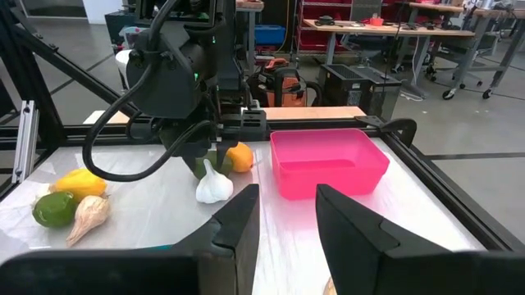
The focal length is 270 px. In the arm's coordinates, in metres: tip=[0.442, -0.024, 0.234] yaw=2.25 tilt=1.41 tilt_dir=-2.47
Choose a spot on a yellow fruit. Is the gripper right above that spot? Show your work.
Yellow fruit: pixel (243, 166)
Spot straight below the gripper: below the image
Gap right in the image ≈ -0.047 m
Gap up in the image ≈ 0.318 m
Image right, in the arm's axes = (cos(yaw), sin(yaw)) = (cos(2.25), sin(2.25)) = (-0.628, 0.778)
Image up, in the arm's axes = (-sin(yaw), cos(yaw)) = (-0.778, -0.628)
Move = gap right × image right + gap up × image up = -0.047 × (-0.628, 0.778) + 0.318 × (-0.778, -0.628) = (-0.218, -0.236) m
New position = tip + move = (0.442, -0.024) + (-0.218, -0.236) = (0.224, -0.260) m
Distance to move = √((-0.218)² + (-0.236)²) = 0.321 m
Lined up (within 0.02 m)? 0.321 ≥ 0.02, so no
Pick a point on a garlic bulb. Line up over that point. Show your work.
Garlic bulb: pixel (214, 192)
Spot straight below the gripper: below the image
Gap right in the image ≈ -0.089 m
Gap up in the image ≈ 0.253 m
Image right, in the arm's axes = (cos(yaw), sin(yaw)) = (cos(2.25), sin(2.25)) = (-0.628, 0.778)
Image up, in the arm's axes = (-sin(yaw), cos(yaw)) = (-0.778, -0.628)
Move = gap right × image right + gap up × image up = -0.089 × (-0.628, 0.778) + 0.253 × (-0.778, -0.628) = (-0.141, -0.228) m
New position = tip + move = (0.442, -0.024) + (-0.141, -0.228) = (0.301, -0.252) m
Distance to move = √((-0.141)² + (-0.228)²) = 0.268 m
Lined up already (within 0.02 m)? 0.268 ≥ 0.02, so no
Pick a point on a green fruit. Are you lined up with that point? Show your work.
Green fruit: pixel (55, 206)
Spot straight below the gripper: below the image
Gap right in the image ≈ -0.295 m
Gap up in the image ≈ 0.189 m
Image right, in the arm's axes = (cos(yaw), sin(yaw)) = (cos(2.25), sin(2.25)) = (-0.628, 0.778)
Image up, in the arm's axes = (-sin(yaw), cos(yaw)) = (-0.778, -0.628)
Move = gap right × image right + gap up × image up = -0.295 × (-0.628, 0.778) + 0.189 × (-0.778, -0.628) = (0.038, -0.348) m
New position = tip + move = (0.442, -0.024) + (0.038, -0.348) = (0.480, -0.372) m
Distance to move = √(0.038² + (-0.348)²) = 0.350 m
Lined up (within 0.02 m)? 0.350 ≥ 0.02, so no
